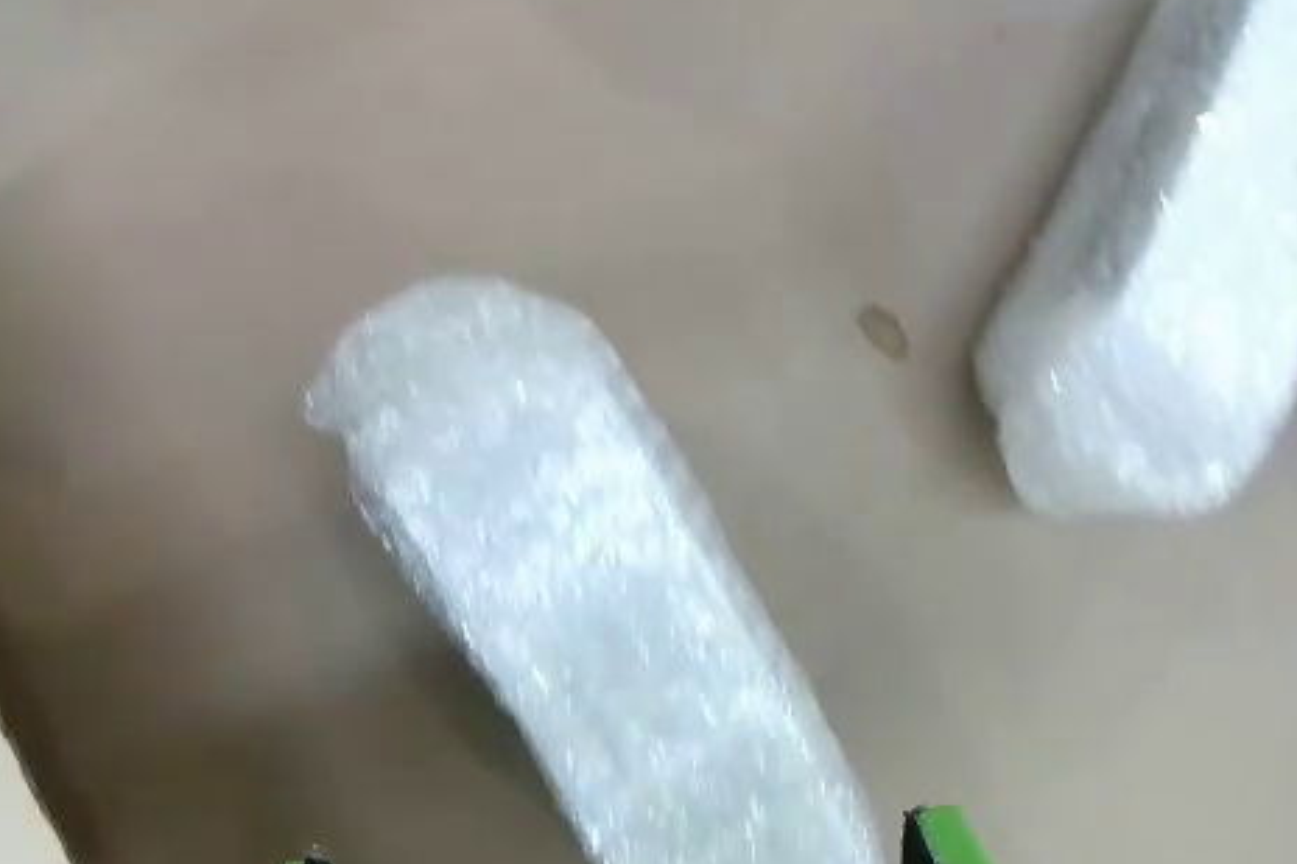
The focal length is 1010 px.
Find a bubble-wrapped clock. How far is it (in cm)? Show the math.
Position in the image: (602, 644)
Opposite edges: (517, 727), (744, 579)
Span in pixels = √((744 - 517)² + (727 - 579)²) = 271 px
Physical span ≈ 5.3 cm
Depth = focal length × physical span / span in pixels = 1010 × 5.3 / 271 = 19.8 cm
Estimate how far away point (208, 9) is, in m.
0.252
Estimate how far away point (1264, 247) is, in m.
0.177
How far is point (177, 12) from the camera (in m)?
0.252
